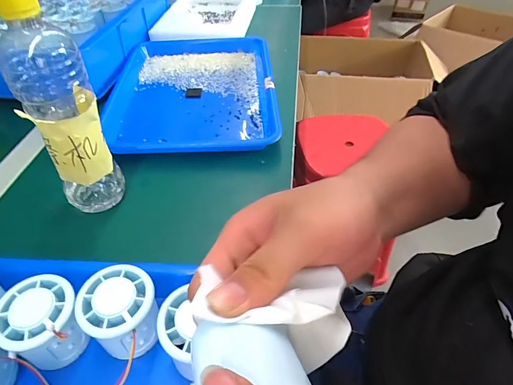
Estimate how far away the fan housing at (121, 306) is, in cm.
26.8
